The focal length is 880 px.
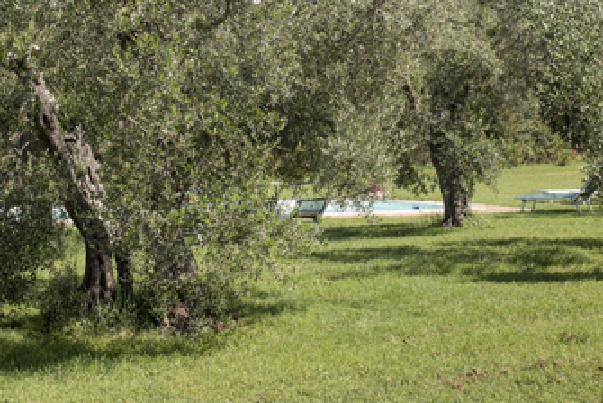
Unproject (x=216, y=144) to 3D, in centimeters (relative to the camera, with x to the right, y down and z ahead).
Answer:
(-110, -74, 1140)

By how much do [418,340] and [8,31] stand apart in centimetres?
654

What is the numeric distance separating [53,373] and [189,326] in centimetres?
222

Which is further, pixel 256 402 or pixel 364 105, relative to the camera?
pixel 364 105

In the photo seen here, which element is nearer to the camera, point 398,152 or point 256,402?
point 256,402

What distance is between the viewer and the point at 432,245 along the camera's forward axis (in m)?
21.6

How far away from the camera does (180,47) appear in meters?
11.1

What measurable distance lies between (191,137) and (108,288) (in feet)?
10.3

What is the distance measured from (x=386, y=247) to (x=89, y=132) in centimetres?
1182

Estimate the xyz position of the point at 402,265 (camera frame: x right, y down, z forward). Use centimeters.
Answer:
(202, 128, 1844)

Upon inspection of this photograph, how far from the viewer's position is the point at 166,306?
487 inches

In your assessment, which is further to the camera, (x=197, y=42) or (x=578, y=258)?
(x=578, y=258)

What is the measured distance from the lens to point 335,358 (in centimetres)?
1099

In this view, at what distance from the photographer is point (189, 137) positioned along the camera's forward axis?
11.1m

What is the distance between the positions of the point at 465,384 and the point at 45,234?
5.96m

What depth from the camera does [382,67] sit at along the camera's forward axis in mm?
16792

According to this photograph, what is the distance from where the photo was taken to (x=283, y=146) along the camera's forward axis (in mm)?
19777

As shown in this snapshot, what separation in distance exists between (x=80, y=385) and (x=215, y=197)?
2797 millimetres

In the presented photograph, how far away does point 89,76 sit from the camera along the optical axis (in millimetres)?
11376

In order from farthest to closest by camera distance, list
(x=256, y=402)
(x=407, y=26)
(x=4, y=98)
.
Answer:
(x=407, y=26)
(x=4, y=98)
(x=256, y=402)

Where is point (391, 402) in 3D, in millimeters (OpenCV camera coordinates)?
(885, 2006, 9207)

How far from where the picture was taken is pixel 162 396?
9756 millimetres

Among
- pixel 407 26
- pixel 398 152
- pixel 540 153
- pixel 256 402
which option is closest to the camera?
pixel 256 402
